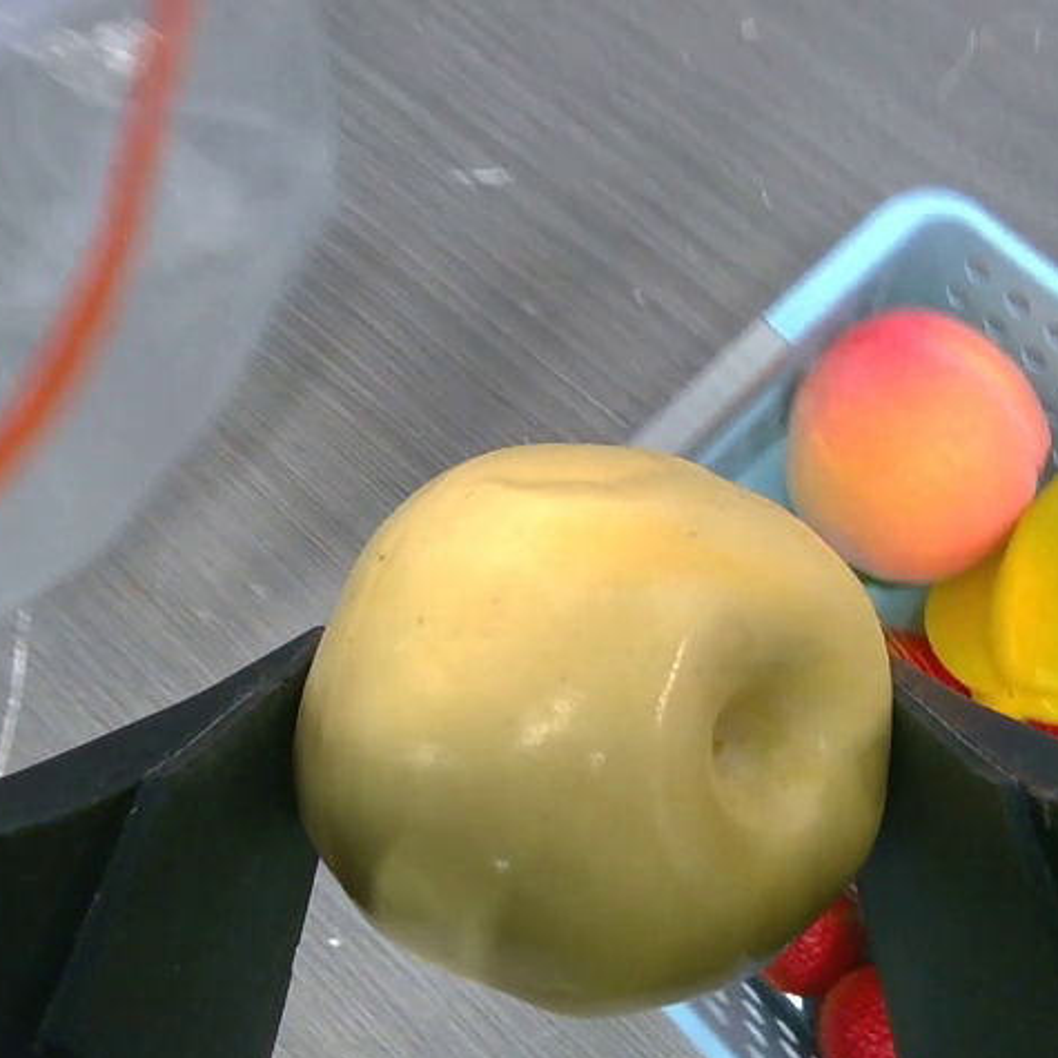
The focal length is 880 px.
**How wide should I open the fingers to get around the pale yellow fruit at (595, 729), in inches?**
2.9

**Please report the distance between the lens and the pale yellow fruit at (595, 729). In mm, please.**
92

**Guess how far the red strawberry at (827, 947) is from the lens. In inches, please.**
9.8

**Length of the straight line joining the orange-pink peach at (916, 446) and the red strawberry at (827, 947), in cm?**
14.4

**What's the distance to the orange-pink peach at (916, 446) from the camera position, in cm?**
23.6

